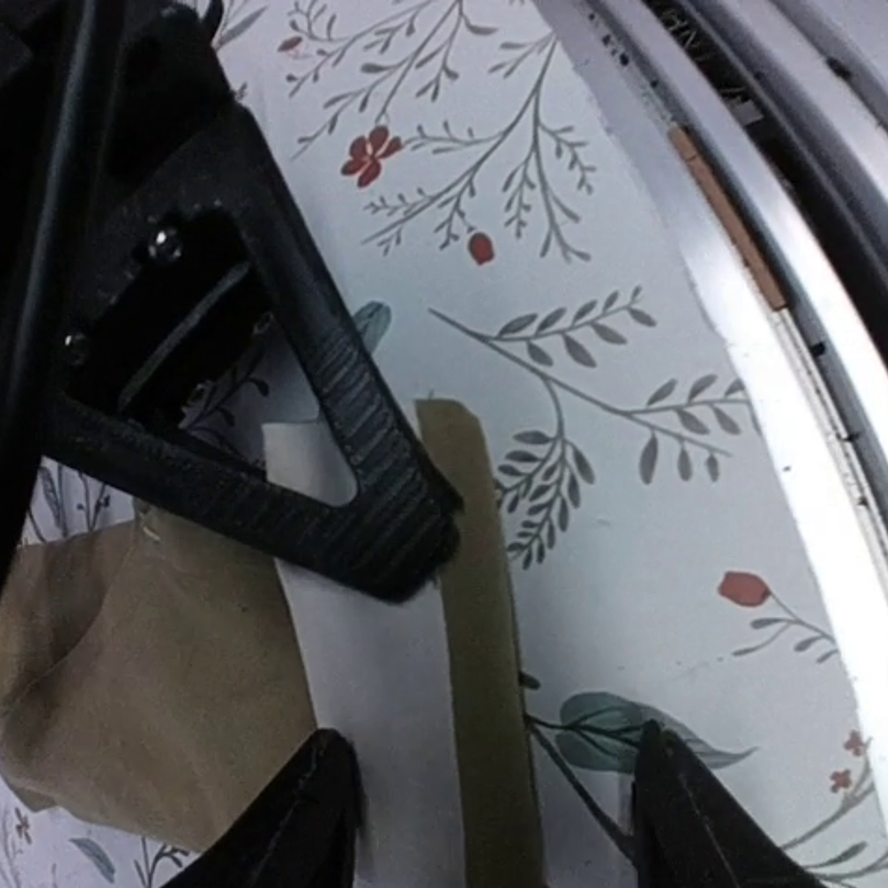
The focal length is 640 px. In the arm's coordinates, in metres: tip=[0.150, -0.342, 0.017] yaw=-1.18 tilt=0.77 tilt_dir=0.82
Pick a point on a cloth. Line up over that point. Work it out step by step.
Cloth: pixel (144, 704)
Where the gripper would land: (496, 759)
Offset right in the picture ≈ -0.087 m
Offset up in the picture ≈ -0.002 m
Picture right, in the arm's axes = (cos(yaw), sin(yaw)) = (cos(-1.18), sin(-1.18)) = (0.381, -0.925)
Picture up, in the arm's axes = (-sin(yaw), cos(yaw)) = (0.925, 0.381)
Move = offset right × picture right + offset up × picture up = -0.087 × (0.381, -0.925) + (-0.002) × (0.925, 0.381) = (-0.035, 0.080) m
New position = tip + move = (0.150, -0.342) + (-0.035, 0.080) = (0.115, -0.262) m
Length of the move = √((-0.035)² + 0.080²) = 0.087 m
Lined up before moving (within 0.02 m)? 0.087 ≥ 0.02, so no
